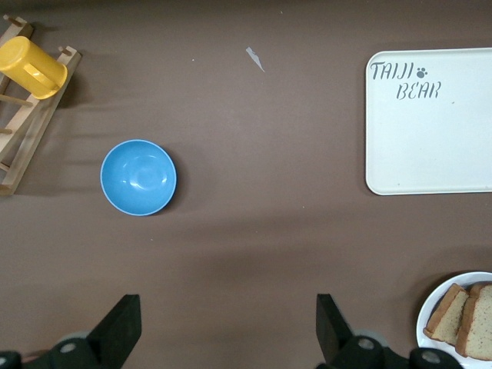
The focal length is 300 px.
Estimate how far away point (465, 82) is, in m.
0.546
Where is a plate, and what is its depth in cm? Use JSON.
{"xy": [463, 280], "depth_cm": 55.5}
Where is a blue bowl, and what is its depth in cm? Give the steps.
Location: (137, 169)
Opposite edges: (100, 170), (175, 185)
Apparent span = √((175 - 100)² + (185 - 170)²) = 76 px
Actual span ≈ 13.1 cm
Distance from the camera = focal length · actual span / apparent span = 300 · 13.1 / 76 = 51.7 cm
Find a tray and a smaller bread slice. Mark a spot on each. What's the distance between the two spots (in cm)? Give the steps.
Tray: pixel (429, 96), depth ≈ 55.0 cm
Smaller bread slice: pixel (443, 324), depth ≈ 55.2 cm
Offset across the image ≈ 42.8 cm
Depth offset = 55.2 - 55.0 = 0.2 cm
Total distance = √(offset across the image² + depth offset²) = √(42.8² + 0.2²) = 42.8 cm
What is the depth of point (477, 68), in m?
0.544
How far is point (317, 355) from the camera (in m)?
0.597
